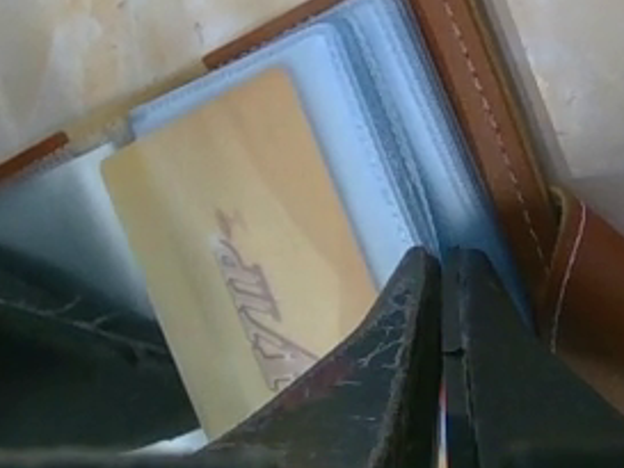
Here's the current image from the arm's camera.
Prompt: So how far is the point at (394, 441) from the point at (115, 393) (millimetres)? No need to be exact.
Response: 137

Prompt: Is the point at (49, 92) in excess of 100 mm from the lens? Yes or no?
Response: Yes

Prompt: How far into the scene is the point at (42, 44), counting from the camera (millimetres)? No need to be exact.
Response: 222

